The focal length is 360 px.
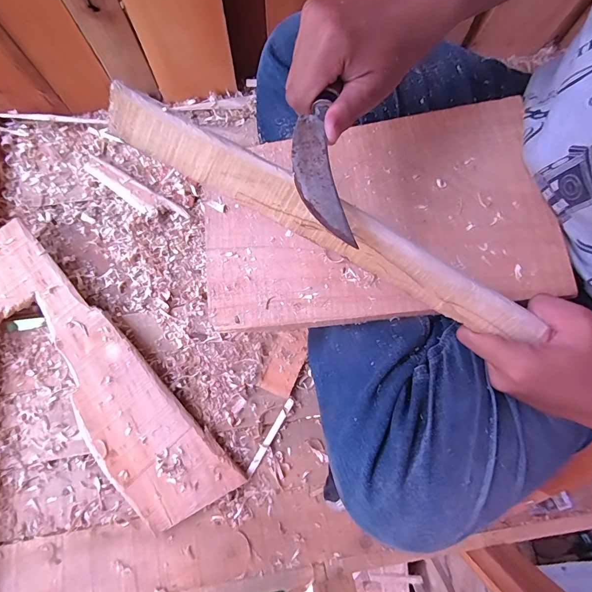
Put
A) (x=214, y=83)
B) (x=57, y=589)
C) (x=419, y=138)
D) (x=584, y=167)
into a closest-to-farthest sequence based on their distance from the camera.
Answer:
(x=584, y=167) → (x=419, y=138) → (x=57, y=589) → (x=214, y=83)

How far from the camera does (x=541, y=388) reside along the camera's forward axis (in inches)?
10.76

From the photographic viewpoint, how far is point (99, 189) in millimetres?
546

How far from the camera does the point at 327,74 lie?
0.774 feet

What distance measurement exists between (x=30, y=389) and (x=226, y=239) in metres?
0.36

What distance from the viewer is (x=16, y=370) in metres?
0.49

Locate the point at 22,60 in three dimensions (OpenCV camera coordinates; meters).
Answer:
(-0.366, -0.315, 0.475)

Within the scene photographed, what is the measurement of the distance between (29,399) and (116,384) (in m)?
0.13

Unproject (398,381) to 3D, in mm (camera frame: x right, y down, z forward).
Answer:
(83, 69, 300)

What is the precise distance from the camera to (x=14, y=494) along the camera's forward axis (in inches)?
18.30

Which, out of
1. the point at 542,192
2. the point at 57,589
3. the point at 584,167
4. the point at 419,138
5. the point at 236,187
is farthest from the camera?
the point at 57,589

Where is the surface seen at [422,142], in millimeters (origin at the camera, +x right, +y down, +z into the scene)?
(126, -154, 362)

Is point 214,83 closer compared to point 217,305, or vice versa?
point 217,305

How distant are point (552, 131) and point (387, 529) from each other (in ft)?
1.10

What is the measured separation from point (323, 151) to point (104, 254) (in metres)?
0.43

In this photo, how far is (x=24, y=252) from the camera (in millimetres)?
488

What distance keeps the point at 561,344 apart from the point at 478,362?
0.191 ft

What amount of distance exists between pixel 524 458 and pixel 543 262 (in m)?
0.16

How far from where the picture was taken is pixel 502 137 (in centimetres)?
34.8

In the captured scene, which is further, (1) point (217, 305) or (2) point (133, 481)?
(2) point (133, 481)

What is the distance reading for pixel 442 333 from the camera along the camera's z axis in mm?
324

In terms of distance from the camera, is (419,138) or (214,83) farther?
(214,83)

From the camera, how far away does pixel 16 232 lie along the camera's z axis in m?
0.49
